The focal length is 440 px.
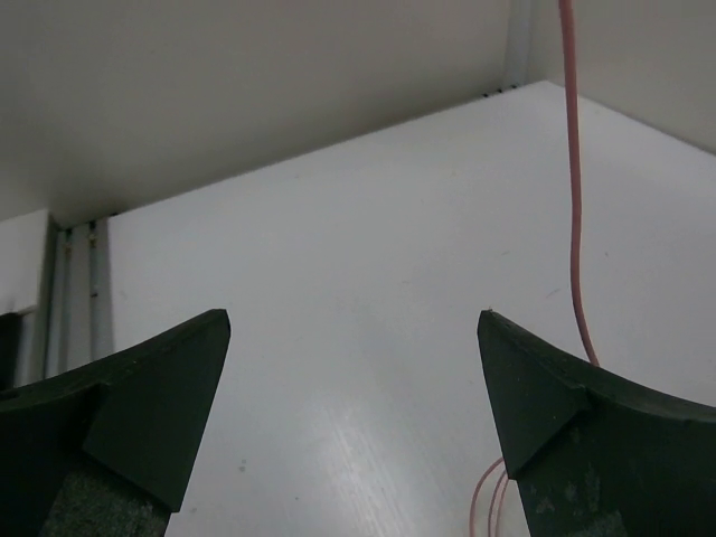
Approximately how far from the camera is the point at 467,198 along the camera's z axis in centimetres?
51.4

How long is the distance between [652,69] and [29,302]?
78.0 cm

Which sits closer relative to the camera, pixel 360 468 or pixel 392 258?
pixel 360 468

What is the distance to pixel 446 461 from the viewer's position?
0.987 feet

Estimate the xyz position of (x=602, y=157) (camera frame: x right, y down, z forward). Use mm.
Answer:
(297, -137, 551)

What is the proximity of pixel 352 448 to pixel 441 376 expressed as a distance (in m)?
0.089

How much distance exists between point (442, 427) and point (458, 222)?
9.41 inches

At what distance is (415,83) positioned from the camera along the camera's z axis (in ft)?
2.273

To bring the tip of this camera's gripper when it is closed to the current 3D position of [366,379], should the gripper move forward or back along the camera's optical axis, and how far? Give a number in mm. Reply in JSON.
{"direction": "forward", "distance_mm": 204}

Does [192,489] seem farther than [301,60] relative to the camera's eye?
No

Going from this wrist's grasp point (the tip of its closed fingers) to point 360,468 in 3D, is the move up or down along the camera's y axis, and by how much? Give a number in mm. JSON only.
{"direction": "down", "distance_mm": 122}

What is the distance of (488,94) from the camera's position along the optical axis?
2.506 feet

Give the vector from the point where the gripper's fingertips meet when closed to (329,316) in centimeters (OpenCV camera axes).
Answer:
(-3.0, 2.8, 25.5)

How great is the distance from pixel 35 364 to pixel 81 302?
0.079 metres

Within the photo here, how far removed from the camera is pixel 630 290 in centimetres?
39.3

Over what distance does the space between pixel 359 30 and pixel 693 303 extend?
20.50 inches

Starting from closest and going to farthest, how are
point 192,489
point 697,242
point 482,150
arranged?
1. point 192,489
2. point 697,242
3. point 482,150

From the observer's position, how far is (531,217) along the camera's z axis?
1.568 ft

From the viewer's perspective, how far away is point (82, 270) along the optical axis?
500 mm

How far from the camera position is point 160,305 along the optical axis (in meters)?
0.435

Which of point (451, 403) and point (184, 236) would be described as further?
point (184, 236)

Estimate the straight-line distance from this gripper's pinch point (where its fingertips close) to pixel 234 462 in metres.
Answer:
0.225

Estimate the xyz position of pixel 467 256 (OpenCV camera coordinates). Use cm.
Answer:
(10.0, -0.9, 44.4)

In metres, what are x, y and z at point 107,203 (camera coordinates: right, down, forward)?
(-0.352, -0.084, 0.590)

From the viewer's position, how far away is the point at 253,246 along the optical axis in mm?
486

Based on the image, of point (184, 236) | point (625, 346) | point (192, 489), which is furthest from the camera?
point (184, 236)

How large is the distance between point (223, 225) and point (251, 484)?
310mm
